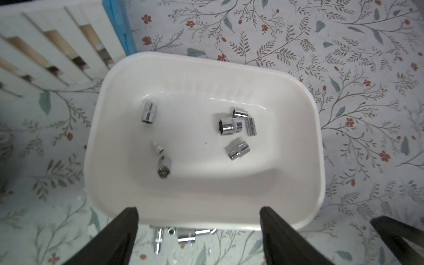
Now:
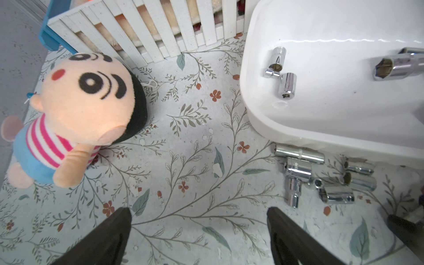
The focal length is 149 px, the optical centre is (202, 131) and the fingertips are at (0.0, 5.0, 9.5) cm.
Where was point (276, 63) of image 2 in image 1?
[147, 120]
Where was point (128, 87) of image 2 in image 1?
out of view
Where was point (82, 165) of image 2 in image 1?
out of view
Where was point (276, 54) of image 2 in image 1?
[146, 110]
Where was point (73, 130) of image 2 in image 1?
out of view
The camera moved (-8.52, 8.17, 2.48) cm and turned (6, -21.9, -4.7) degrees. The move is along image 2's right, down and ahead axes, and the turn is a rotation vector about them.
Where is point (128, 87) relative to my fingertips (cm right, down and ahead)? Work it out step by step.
Match in image 1: out of view, so can't triangulate
Depth by eye ≈ 16.7 cm
Right of the camera ≈ -8.2 cm
Down from the camera ≈ -4.6 cm
From the fingertips = (right, down, depth) − fingertips = (-8.2, -4.6, 16.7) − (0.0, 5.0, 9.5) = (-8.2, -9.6, 7.2) cm
If I closed now, would that point be between the fingertips? no
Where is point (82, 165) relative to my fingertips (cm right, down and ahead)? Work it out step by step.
Match in image 1: out of view, so can't triangulate
Depth by eye ≈ 17.3 cm
Right of the camera ≈ -13.9 cm
Down from the camera ≈ 3.8 cm
From the fingertips = (right, down, depth) − fingertips = (-13.9, 3.8, 17.3) − (0.0, 5.0, 9.5) = (-13.9, -1.2, 7.8) cm
If I closed now, would that point be between the fingertips? no
